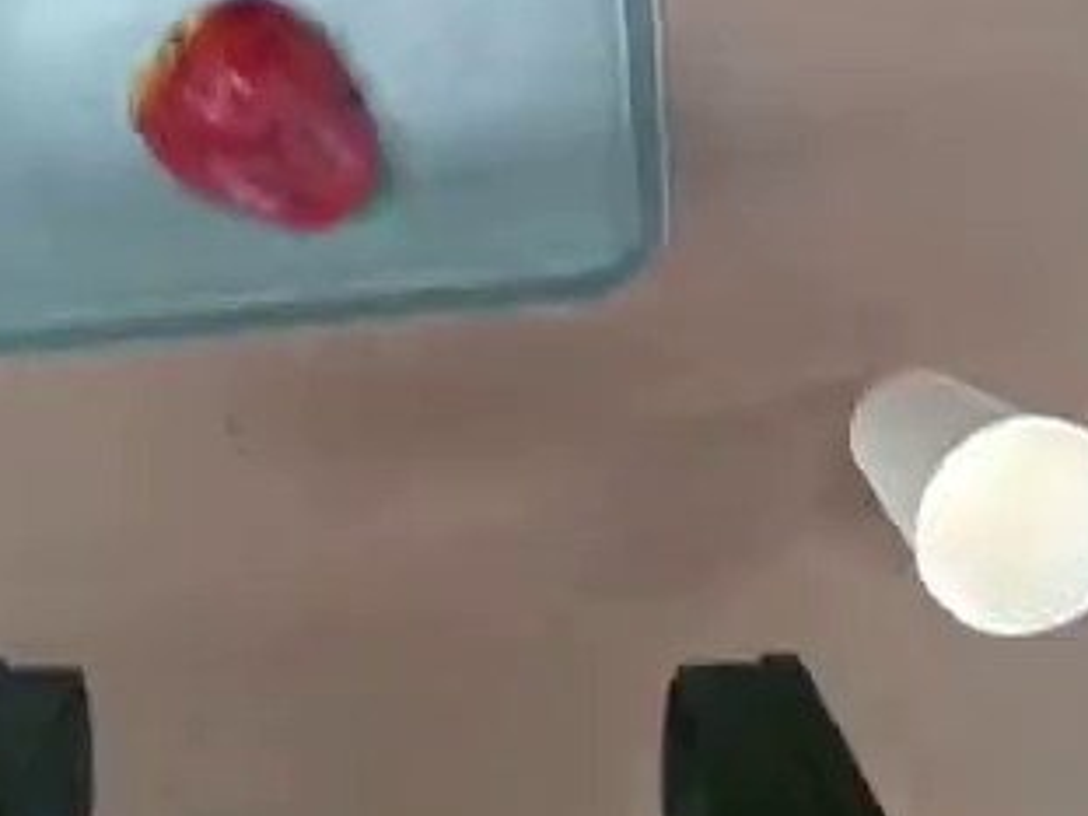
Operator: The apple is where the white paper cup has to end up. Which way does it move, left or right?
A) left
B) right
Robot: A) left
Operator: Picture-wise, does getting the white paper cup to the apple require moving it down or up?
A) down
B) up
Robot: B) up
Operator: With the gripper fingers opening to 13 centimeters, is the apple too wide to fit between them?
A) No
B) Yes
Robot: A) No
